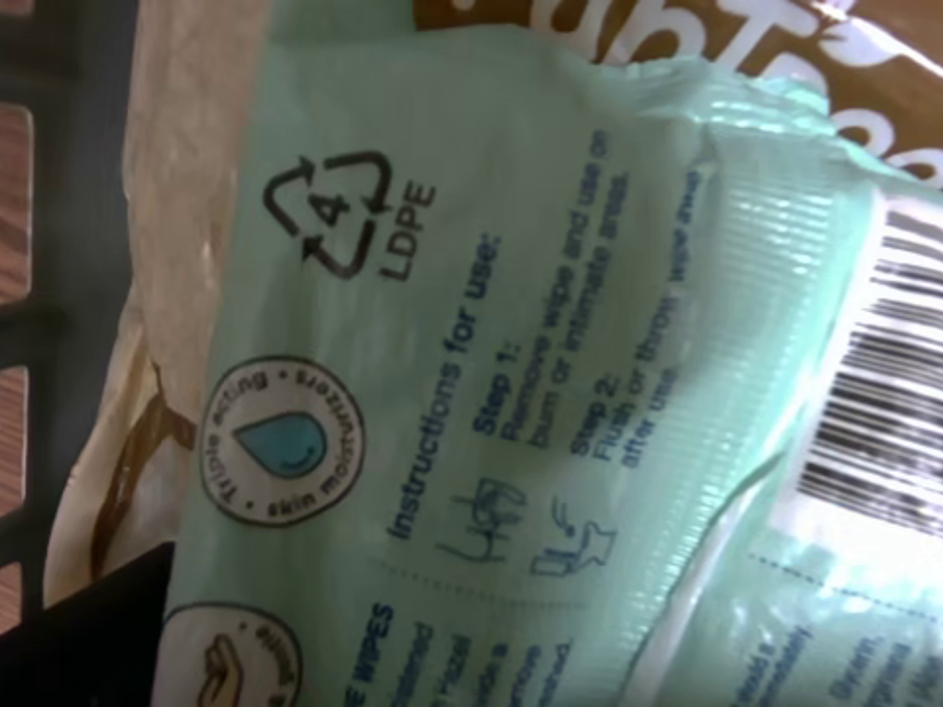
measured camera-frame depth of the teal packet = 4.5 cm
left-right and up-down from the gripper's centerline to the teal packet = Right: 1.3 cm, up: 4.7 cm
